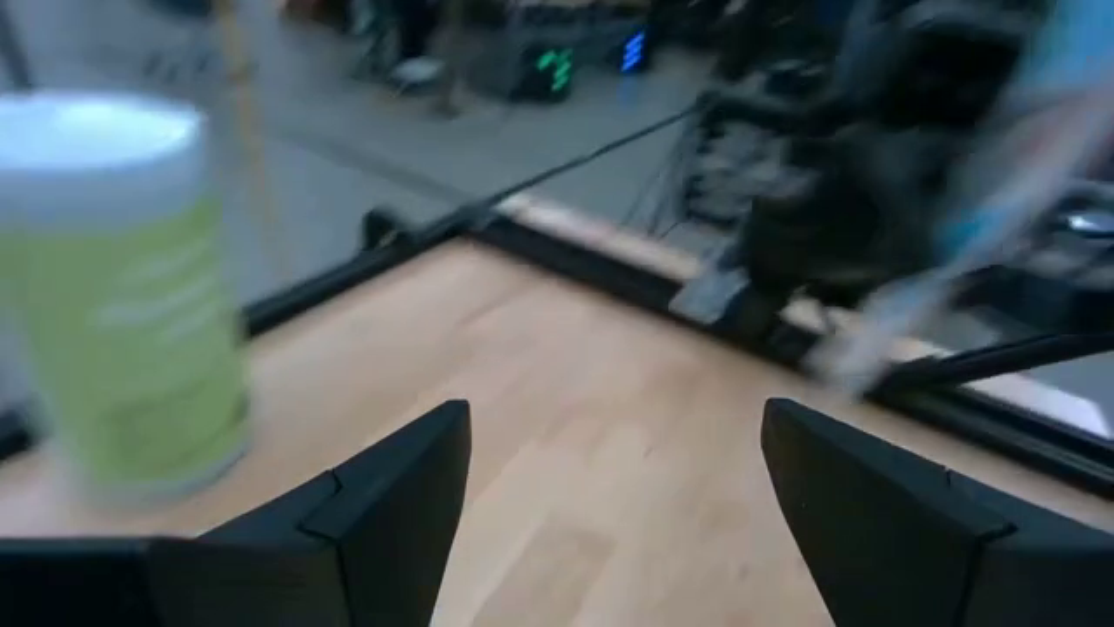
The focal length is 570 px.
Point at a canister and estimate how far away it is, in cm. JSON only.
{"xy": [114, 296], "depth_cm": 26.3}
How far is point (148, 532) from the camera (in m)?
0.325
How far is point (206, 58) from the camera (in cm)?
413.5
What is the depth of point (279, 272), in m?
2.090
